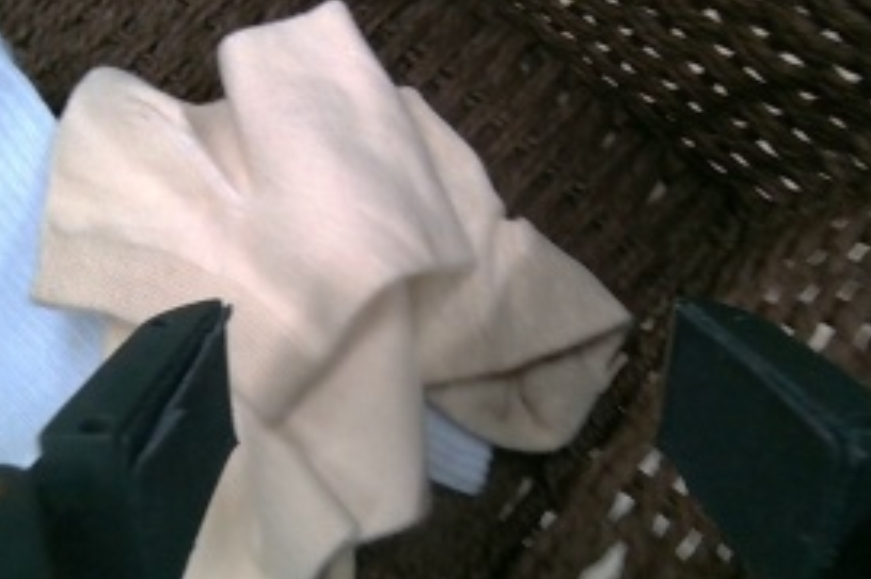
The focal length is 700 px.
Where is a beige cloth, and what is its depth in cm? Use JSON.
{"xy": [293, 199], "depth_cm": 15.6}
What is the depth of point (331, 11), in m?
0.178
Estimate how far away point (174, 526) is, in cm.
7.8
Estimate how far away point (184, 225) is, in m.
0.160
